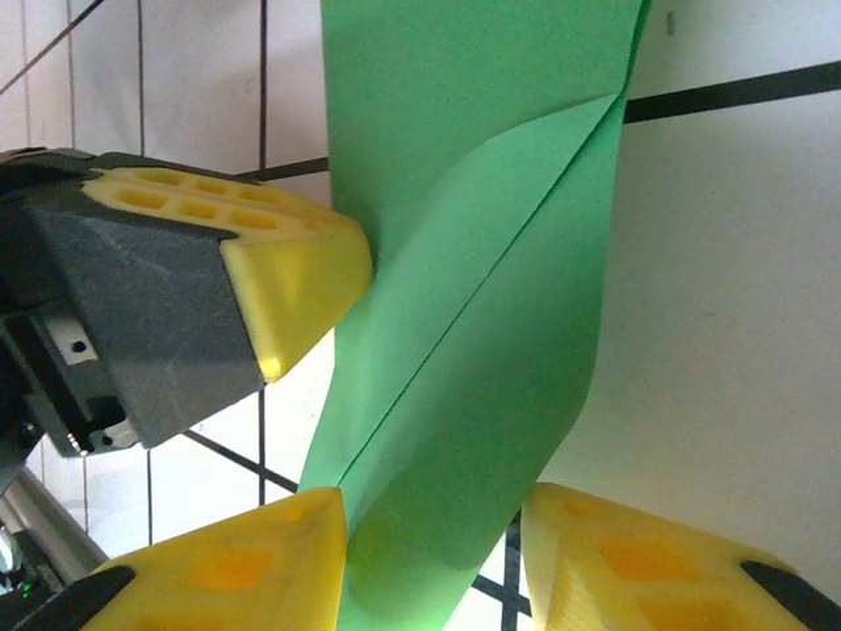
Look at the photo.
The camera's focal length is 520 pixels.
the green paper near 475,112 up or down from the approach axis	up
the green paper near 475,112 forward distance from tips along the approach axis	50 millimetres
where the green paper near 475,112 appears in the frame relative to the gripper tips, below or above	above
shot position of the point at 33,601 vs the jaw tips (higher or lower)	lower
